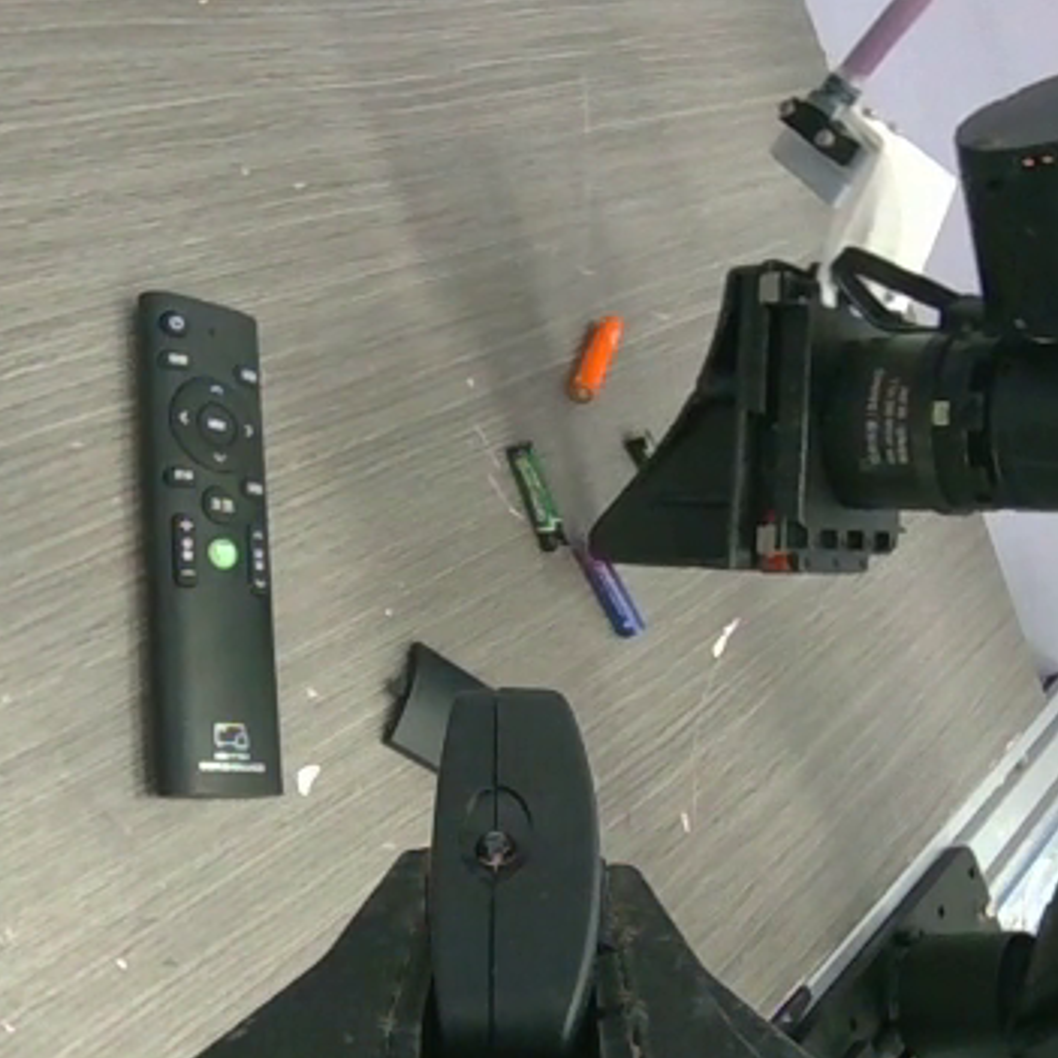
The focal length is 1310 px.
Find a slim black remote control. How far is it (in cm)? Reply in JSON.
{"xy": [218, 752], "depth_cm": 37.3}
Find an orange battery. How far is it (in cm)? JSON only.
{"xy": [592, 369], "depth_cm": 52.8}
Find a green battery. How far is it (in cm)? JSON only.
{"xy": [519, 450], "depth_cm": 49.8}
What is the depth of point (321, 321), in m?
0.443
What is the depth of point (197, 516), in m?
0.381
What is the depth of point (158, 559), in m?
0.375
